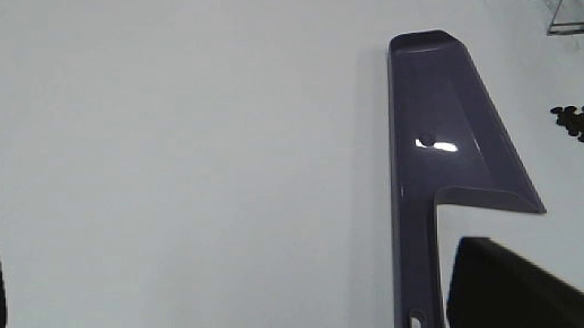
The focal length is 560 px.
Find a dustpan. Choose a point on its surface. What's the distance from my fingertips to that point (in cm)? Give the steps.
Where the fingertips would meet: pixel (226, 278), depth ≈ 12.1 cm
Dustpan: pixel (444, 127), depth ≈ 47.5 cm
Forward = object depth - fingertip depth = 47.5 - 12.1 = 35.4 cm
Right of the fingertips ≈ 18.4 cm
Down from the fingertips ≈ -3.5 cm
Straight-line distance = √(forward² + right² + down²) = √(35.4² + 18.4² + (-3.5)²) = 40.0 cm
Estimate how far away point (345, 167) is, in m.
0.458
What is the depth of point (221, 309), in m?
0.383
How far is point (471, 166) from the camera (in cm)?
44.9
